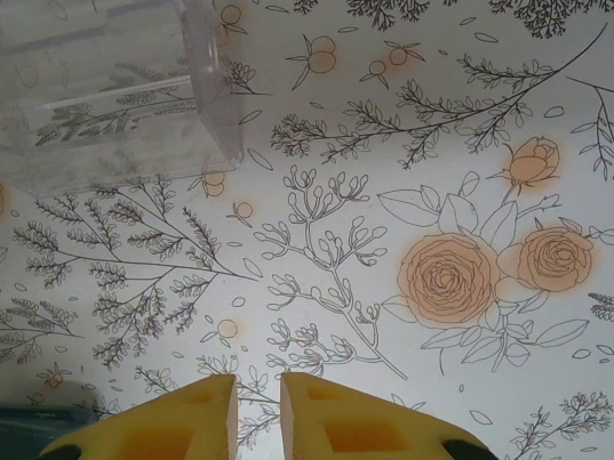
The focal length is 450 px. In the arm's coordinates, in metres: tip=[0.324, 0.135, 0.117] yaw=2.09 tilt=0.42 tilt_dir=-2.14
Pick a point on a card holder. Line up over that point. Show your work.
Card holder: pixel (10, 434)
Where the gripper would land: (304, 289)
Error right in the image ≈ -0.137 m
Error up in the image ≈ -0.070 m
Image right, in the arm's axes = (cos(yaw), sin(yaw)) = (cos(2.09), sin(2.09)) = (-0.496, 0.868)
Image up, in the arm's axes = (-sin(yaw), cos(yaw)) = (-0.868, -0.496)
Move = error right × image right + error up × image up = -0.137 × (-0.496, 0.868) + (-0.070) × (-0.868, -0.496) = (0.129, -0.084) m
New position = tip + move = (0.324, 0.135) + (0.129, -0.084) = (0.453, 0.051) m
Length of the move = √(0.129² + (-0.084)²) = 0.154 m
Lined up already (within 0.02 m)? 0.154 ≥ 0.02, so no
